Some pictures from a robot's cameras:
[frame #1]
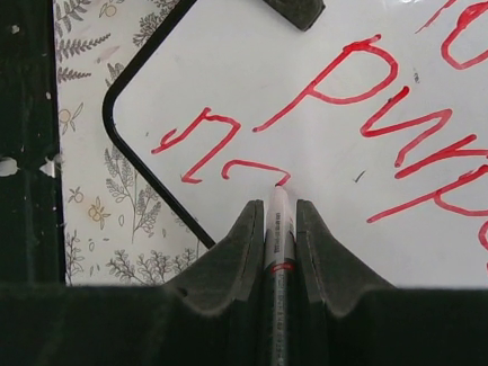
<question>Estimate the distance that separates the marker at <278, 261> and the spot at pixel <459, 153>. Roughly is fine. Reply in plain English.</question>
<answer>The distance separating the marker at <278, 261> and the spot at pixel <459, 153> is roughly 10 cm.</answer>
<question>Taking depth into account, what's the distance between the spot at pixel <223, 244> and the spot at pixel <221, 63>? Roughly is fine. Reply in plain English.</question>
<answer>The spot at pixel <223, 244> and the spot at pixel <221, 63> sit about 11 cm from each other.</answer>
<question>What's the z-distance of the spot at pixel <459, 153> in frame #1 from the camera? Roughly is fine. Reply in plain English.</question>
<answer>The distance between the lens and the spot at pixel <459, 153> in frame #1 is 17 cm.</answer>
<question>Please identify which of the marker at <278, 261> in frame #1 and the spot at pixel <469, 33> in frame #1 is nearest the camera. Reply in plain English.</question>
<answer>Looking at the marker at <278, 261> in frame #1 and the spot at pixel <469, 33> in frame #1, the camera sits closer to the marker at <278, 261> in frame #1.</answer>
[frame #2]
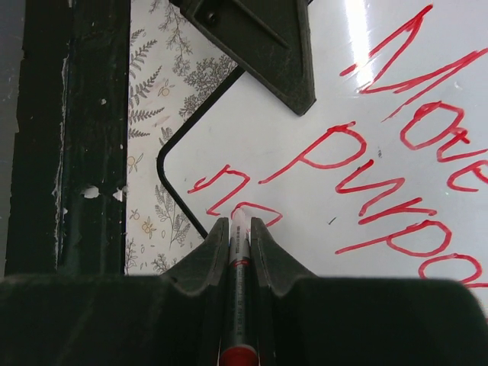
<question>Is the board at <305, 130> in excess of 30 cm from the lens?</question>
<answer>Nope.</answer>
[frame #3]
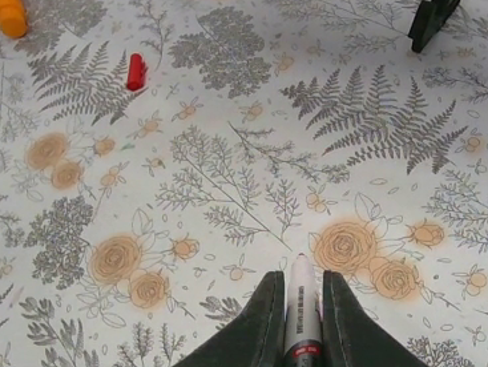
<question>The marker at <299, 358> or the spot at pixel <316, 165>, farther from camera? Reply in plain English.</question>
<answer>Between the marker at <299, 358> and the spot at pixel <316, 165>, the object deeper in the scene is the spot at pixel <316, 165>.</answer>
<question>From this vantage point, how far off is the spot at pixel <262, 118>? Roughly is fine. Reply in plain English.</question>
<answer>Judging by eye, the spot at pixel <262, 118> is 44 cm from the camera.</answer>
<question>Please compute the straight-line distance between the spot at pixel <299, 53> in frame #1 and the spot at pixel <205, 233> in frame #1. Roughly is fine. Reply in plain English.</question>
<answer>A straight line from the spot at pixel <299, 53> in frame #1 to the spot at pixel <205, 233> in frame #1 would be 10 cm long.</answer>
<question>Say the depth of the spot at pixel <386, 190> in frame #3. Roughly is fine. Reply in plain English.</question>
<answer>The distance from the camera to the spot at pixel <386, 190> in frame #3 is 36 cm.</answer>
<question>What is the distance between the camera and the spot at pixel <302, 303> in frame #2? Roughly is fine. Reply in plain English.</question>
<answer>The spot at pixel <302, 303> in frame #2 lies at roughly 4 cm from the camera.</answer>
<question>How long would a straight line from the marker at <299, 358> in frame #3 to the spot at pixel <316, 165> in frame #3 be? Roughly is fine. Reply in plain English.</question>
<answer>The spot at pixel <316, 165> in frame #3 lies at a distance from the marker at <299, 358> in frame #3 of about 30 cm.</answer>
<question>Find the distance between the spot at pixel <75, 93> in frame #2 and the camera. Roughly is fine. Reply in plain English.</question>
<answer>Looking through the camera, the spot at pixel <75, 93> in frame #2 is about 30 cm away.</answer>
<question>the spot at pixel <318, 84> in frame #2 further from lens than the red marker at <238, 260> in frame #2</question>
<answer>Yep.</answer>
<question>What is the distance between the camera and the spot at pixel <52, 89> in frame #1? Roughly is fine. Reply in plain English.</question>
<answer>The distance from the camera to the spot at pixel <52, 89> in frame #1 is 29 cm.</answer>
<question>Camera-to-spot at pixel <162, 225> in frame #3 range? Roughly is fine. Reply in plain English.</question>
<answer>The depth of the spot at pixel <162, 225> in frame #3 is 41 cm.</answer>
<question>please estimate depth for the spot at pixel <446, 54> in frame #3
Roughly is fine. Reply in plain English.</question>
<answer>The camera depth at the spot at pixel <446, 54> in frame #3 is 42 cm.</answer>
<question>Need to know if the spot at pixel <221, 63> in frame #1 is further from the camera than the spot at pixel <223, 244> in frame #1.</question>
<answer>Yep.</answer>
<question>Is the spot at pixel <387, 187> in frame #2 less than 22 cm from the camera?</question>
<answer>Yep.</answer>
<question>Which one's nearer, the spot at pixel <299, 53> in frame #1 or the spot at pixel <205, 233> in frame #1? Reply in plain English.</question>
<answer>Out of the spot at pixel <299, 53> in frame #1 and the spot at pixel <205, 233> in frame #1, closest to the camera is the spot at pixel <299, 53> in frame #1.</answer>
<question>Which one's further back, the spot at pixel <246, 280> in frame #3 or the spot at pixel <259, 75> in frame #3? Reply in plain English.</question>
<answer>Checking the spot at pixel <246, 280> in frame #3 against the spot at pixel <259, 75> in frame #3, the farther from the camera turns out to be the spot at pixel <259, 75> in frame #3.</answer>
